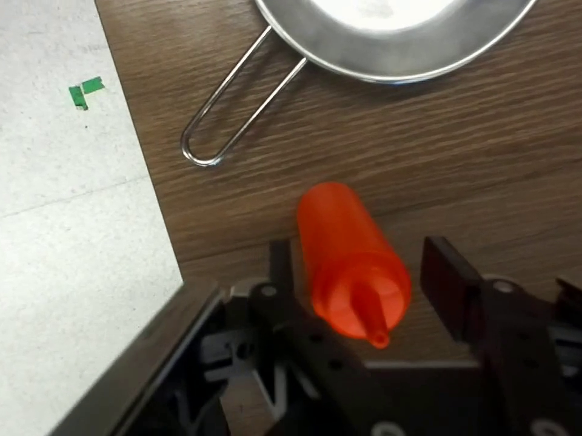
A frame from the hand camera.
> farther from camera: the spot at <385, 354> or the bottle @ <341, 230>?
The spot at <385, 354>.
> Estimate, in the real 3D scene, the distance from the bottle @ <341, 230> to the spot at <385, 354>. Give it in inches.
4.9 in.
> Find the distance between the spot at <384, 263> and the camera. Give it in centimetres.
14.8 cm.
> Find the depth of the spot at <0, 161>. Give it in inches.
35.9 in.
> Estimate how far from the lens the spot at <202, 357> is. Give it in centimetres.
9.7 cm.
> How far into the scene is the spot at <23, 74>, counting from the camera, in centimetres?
86.9 cm.
